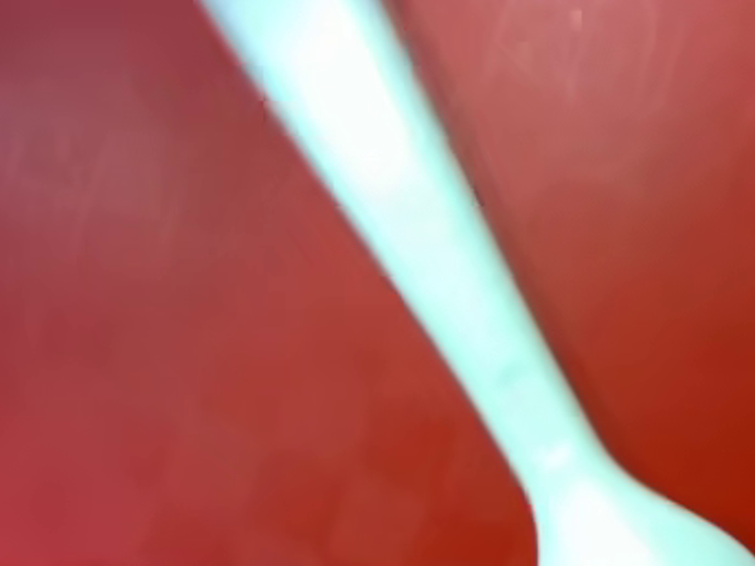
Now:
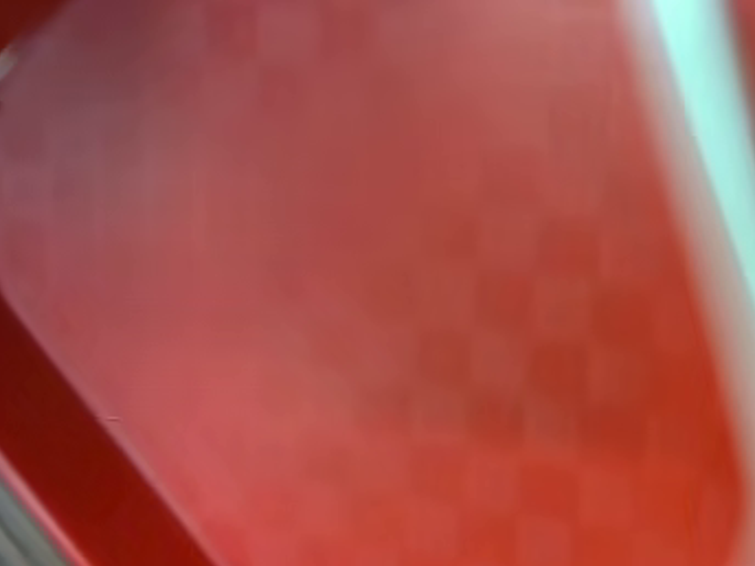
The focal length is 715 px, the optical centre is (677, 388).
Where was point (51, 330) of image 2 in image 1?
out of view
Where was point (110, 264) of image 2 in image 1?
out of view
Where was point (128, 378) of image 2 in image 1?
out of view
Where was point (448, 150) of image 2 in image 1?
[215, 445]
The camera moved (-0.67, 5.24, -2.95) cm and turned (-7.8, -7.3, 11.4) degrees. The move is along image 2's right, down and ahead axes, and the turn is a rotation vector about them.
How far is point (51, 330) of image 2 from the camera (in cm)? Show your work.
Same point in image 1: out of view, so can't triangulate
Estimated depth ≈ 15.9 cm
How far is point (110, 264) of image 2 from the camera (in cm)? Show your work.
Same point in image 1: out of view, so can't triangulate
Estimated depth ≈ 15.4 cm
